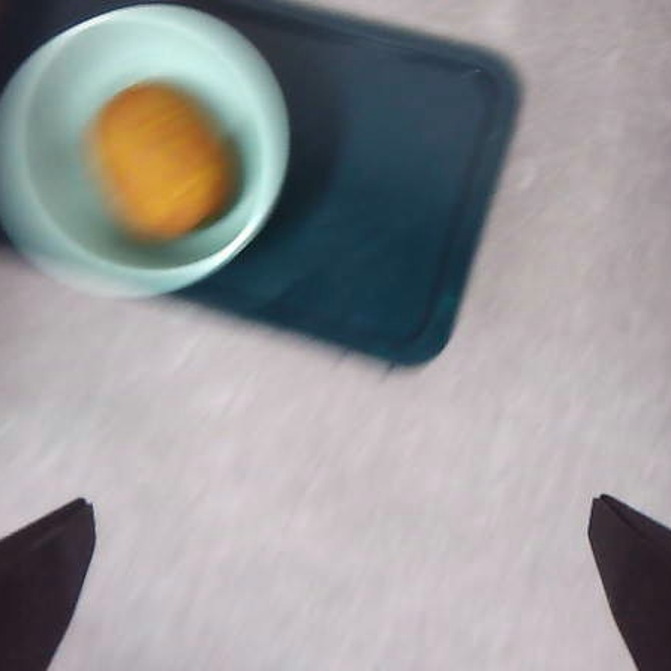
**Question:** How wide do my fingers need to spread to hold the brownish-orange fruit? Report lengths in cm. Just the number.
**Answer:** 6.2

**Question:** In this picture, how far from the camera is the brownish-orange fruit? Report lengths in cm. Just the number.
**Answer:** 30.5

**Question:** Please determine how far apart the brownish-orange fruit @ (158, 159) and the plate @ (405, 226) are. Report lengths in cm. Just the number.
**Answer:** 12.1

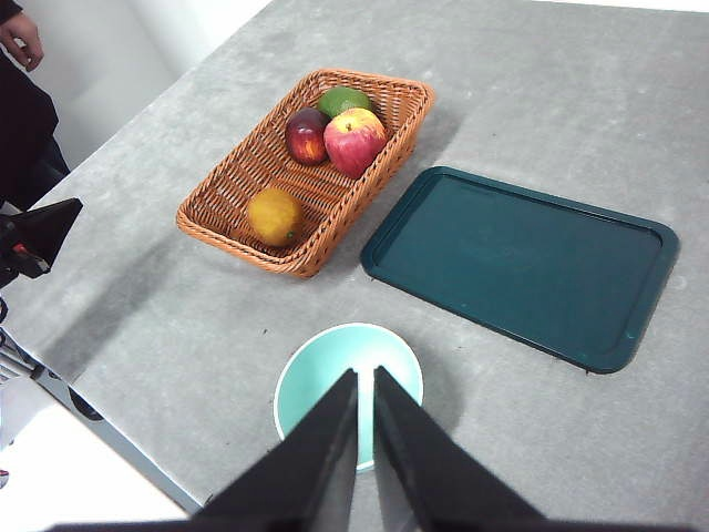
**Question:** In this picture, how far from the camera is the person? Report lengths in cm. Just the number.
**Answer:** 81.9

**Question:** Please determine how far apart the yellowish fruit @ (274, 213) and the plate @ (521, 261) are. Report lengths in cm. Just the number.
**Answer:** 26.2

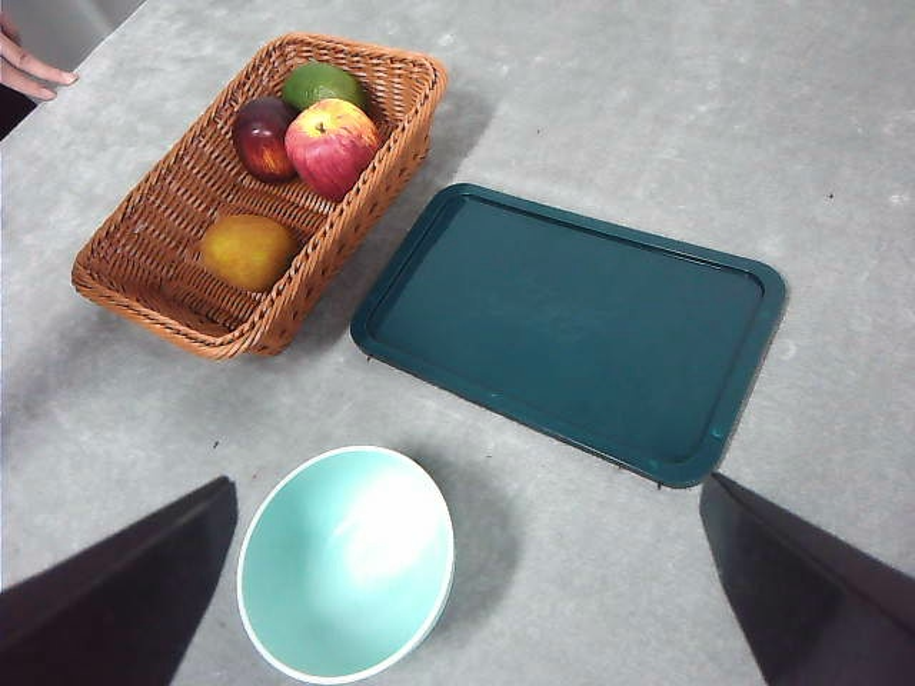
**Question:** In this picture, how far from the camera is the dark purple-red fruit @ (260, 136)? Report lengths in cm. Just the number.
**Answer:** 51.8

**Question:** Please determine how far apart the wicker basket @ (159, 279) and the dark purple-red fruit @ (260, 136) are. Report lengths in cm. Just the number.
**Answer:** 14.7

